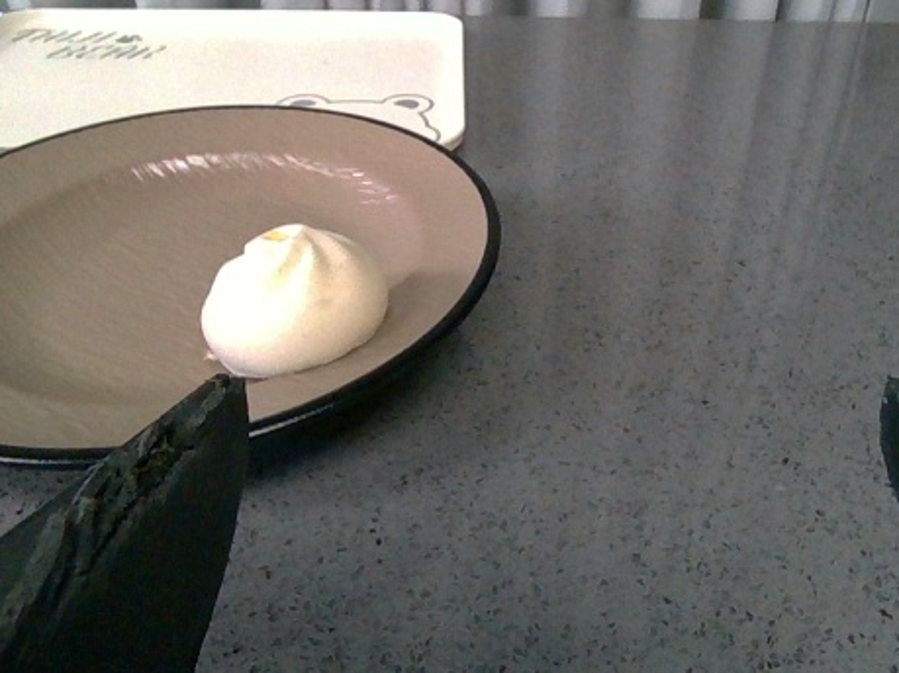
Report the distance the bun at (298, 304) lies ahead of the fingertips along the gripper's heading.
approximately 4.4in
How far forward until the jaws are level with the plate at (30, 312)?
approximately 6.0in
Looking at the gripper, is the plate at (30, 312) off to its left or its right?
left
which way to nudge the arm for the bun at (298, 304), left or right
left
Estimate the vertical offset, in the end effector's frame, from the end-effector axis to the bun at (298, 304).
down: 2.6in
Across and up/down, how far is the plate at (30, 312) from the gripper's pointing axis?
left: 6.8in, down: 3.9in
